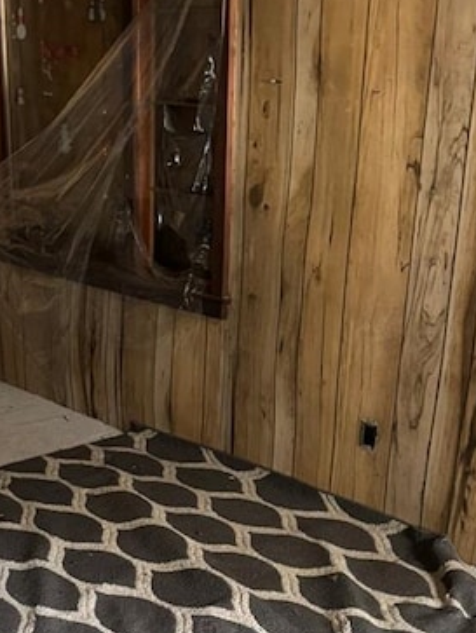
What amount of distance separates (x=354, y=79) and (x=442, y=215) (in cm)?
46

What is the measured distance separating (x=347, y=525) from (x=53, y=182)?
1638 mm

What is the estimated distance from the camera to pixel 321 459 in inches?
135

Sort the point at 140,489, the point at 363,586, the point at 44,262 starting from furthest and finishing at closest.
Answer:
the point at 44,262 → the point at 140,489 → the point at 363,586

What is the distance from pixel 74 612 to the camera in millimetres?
2638

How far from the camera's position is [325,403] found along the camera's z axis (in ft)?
11.1

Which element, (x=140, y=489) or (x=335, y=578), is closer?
(x=335, y=578)

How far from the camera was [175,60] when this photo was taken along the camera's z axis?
3550 millimetres

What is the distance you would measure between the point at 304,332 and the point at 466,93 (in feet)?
2.77

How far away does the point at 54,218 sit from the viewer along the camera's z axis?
395 cm

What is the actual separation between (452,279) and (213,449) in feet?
3.61

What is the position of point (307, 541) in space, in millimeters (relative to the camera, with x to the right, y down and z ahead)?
(204, 648, 3108)

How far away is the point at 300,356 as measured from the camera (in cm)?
342

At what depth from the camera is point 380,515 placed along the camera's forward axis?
3273 mm

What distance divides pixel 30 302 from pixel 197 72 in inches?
48.2

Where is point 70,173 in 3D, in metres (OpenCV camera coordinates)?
(-0.59, -0.49, 3.85)

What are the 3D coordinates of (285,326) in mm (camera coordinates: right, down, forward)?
(144, 37, 3449)

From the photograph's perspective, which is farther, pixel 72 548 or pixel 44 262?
pixel 44 262

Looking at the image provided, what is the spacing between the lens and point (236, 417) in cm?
364

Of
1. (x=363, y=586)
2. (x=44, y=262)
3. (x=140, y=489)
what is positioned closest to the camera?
(x=363, y=586)

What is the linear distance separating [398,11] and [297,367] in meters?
1.05

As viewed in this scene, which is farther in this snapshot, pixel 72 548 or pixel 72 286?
pixel 72 286

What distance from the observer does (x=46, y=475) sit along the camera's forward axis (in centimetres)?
352
